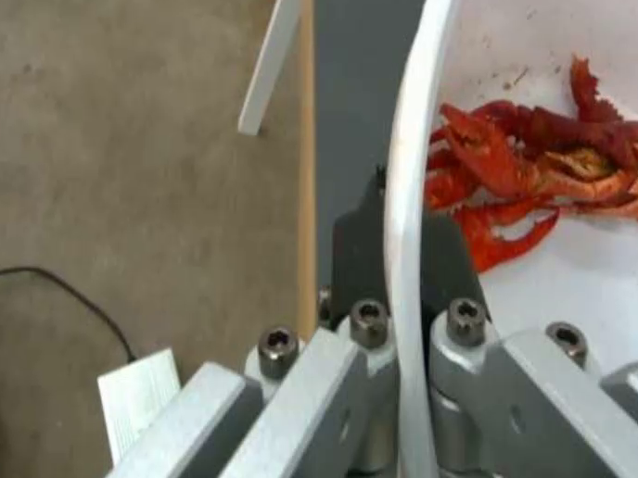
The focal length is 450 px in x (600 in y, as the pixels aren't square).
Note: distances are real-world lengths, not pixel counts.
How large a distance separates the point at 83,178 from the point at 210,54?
433 millimetres

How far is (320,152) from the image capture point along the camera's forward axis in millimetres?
322

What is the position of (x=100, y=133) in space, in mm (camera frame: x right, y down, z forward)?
(-519, -190, 1094)

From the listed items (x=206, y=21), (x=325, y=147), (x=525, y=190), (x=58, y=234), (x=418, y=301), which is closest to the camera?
(x=418, y=301)

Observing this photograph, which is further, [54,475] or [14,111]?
[14,111]

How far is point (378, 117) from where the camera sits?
35.3cm

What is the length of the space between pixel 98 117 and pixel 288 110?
48.4cm

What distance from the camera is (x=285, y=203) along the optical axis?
1171mm

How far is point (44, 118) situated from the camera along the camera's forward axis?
3.496 feet

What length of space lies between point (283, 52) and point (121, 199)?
1.466ft

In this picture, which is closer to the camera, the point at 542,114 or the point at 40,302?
the point at 542,114

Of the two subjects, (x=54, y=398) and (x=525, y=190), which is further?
(x=54, y=398)

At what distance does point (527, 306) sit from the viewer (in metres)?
0.19

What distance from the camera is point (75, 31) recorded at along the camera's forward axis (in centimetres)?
117.0

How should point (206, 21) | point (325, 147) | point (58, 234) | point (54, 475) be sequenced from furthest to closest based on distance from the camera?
1. point (206, 21)
2. point (58, 234)
3. point (54, 475)
4. point (325, 147)

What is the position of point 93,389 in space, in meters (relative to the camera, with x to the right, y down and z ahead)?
(-0.431, 0.215, 0.902)

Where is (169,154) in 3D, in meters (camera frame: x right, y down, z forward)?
(-0.368, -0.159, 1.127)

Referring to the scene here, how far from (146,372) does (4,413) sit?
242mm

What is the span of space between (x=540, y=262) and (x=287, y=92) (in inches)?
46.50

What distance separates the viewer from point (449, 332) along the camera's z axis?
3.70 inches

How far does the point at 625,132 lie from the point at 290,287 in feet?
3.06

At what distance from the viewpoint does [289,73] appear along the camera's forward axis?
4.391 feet

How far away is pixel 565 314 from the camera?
7.51 inches
